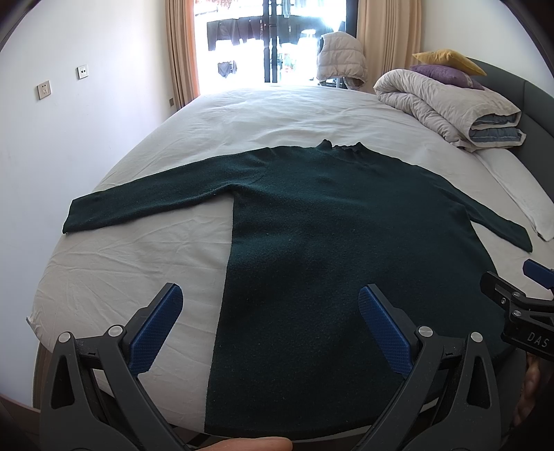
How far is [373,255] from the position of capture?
0.874 ft

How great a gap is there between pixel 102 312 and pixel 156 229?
6.26 inches

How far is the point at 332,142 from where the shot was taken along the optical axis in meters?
0.545

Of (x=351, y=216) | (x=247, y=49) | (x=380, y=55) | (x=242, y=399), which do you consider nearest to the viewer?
(x=242, y=399)

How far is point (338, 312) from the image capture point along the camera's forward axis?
214mm

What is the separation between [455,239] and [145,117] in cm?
214.1

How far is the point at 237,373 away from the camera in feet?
0.563

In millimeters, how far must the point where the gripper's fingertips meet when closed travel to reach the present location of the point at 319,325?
117

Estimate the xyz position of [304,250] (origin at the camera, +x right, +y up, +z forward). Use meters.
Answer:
(0.042, -0.036, 0.275)

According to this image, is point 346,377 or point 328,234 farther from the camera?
point 328,234

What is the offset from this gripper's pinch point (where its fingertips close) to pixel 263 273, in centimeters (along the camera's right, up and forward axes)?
(-0.9, -2.6, 12.1)

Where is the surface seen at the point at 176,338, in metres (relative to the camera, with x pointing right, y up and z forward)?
(-0.107, -0.129, 0.199)

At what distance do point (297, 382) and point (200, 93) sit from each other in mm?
2547

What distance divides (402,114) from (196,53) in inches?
80.33

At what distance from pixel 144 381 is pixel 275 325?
168mm

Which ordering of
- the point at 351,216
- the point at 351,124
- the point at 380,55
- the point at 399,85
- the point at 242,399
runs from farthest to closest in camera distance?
the point at 380,55 → the point at 399,85 → the point at 351,124 → the point at 351,216 → the point at 242,399

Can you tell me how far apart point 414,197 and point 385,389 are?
35.0cm

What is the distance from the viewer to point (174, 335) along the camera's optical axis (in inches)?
7.92

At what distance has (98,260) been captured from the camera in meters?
0.258

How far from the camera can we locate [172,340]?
0.647ft

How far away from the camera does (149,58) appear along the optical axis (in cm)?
125.1

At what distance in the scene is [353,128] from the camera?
64.8cm

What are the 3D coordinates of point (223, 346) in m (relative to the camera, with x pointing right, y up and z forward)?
(-0.050, -0.128, 0.192)

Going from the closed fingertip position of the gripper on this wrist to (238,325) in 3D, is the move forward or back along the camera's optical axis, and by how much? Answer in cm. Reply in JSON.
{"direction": "forward", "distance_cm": 7.8}

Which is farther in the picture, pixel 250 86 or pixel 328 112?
pixel 250 86

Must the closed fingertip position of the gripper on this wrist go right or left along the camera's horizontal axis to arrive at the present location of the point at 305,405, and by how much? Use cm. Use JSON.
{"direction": "right", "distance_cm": 3.3}

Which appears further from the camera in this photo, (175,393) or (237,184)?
(237,184)
